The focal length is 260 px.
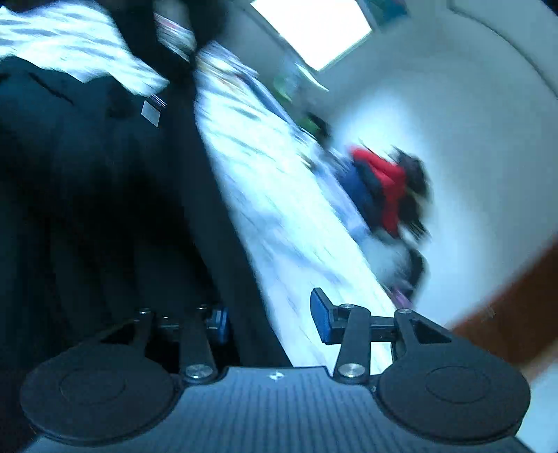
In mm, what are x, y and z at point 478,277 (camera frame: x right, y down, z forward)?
(1673, 338, 1711)

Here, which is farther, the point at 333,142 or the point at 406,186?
the point at 333,142

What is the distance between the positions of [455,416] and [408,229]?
2.00m

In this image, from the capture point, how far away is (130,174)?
17.7cm

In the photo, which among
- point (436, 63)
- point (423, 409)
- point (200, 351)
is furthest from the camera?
point (436, 63)

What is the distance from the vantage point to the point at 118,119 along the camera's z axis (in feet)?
0.67

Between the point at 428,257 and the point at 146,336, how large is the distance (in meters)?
2.34

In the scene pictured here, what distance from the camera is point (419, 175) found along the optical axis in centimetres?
173.0

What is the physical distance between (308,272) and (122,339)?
280mm

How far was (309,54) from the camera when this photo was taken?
7.107ft

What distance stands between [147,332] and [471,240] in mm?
2404

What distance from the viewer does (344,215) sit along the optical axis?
3.130 ft

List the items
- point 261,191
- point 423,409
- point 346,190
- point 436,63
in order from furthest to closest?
point 436,63 > point 346,190 > point 261,191 > point 423,409

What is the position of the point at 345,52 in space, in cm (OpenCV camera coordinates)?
(71.9, -201.8, 226.1)

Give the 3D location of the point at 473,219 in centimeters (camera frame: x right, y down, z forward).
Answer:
(167.9, -15.5, 179.7)

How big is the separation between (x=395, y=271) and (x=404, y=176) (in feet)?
2.24

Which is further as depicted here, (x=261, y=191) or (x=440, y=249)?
(x=440, y=249)

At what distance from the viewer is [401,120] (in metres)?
2.29

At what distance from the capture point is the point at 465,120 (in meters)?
1.89

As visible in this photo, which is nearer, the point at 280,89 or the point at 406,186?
the point at 406,186

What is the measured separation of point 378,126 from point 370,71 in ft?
2.61

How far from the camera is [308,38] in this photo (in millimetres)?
2017

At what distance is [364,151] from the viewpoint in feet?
6.26
